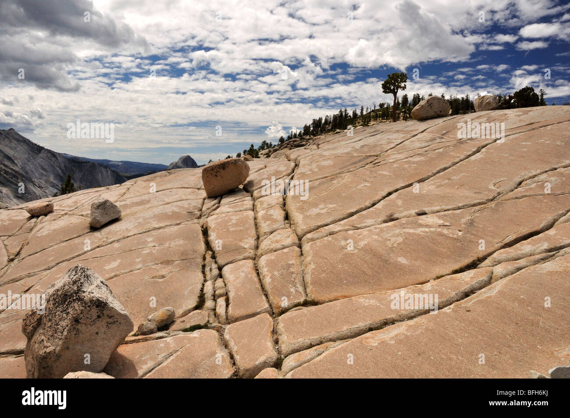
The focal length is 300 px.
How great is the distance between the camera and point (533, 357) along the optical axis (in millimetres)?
4699

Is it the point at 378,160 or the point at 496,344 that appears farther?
the point at 378,160

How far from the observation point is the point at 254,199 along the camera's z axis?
1416 centimetres

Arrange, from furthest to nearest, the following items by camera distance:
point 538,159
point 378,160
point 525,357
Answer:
point 378,160 > point 538,159 > point 525,357

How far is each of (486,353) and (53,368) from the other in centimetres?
748

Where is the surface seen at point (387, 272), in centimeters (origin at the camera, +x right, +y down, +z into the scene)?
(264, 163, 774)

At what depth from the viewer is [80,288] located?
595cm

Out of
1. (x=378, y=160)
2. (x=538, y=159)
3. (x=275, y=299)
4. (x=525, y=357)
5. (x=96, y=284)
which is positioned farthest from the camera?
(x=378, y=160)

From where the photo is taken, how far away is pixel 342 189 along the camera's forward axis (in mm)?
12281

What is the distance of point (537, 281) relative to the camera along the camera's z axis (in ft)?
20.1

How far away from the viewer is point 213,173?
15.3 m

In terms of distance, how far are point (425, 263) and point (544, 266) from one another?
235cm

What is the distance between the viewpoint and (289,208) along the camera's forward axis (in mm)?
12148

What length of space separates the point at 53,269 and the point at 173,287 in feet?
16.9

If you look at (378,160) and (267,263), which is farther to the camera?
(378,160)

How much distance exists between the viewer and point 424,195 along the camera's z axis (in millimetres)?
10648

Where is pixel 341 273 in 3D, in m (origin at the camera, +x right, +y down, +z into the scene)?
(1.50, 1.72, 7.99)

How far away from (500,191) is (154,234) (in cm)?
1244

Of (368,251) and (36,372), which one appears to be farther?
(368,251)

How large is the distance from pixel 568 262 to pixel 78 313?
33.1 ft

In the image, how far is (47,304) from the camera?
6035mm

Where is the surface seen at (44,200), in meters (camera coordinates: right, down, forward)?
(-14.47, -0.53, 18.17)

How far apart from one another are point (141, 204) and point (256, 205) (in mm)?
6364
